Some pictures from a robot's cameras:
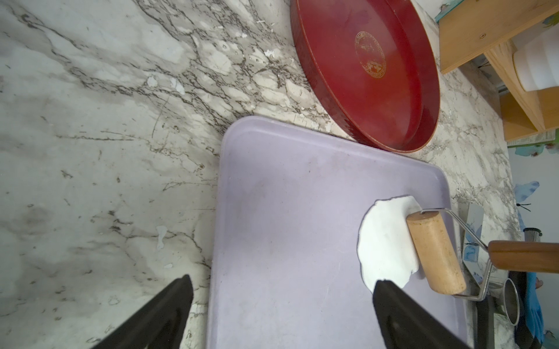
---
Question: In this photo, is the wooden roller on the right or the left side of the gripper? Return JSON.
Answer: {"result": "right"}

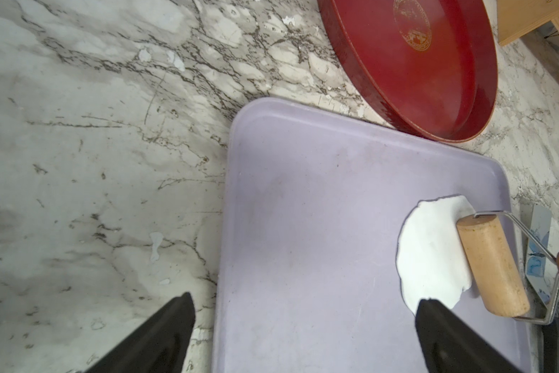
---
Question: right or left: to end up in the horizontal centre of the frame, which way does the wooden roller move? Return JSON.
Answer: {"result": "left"}

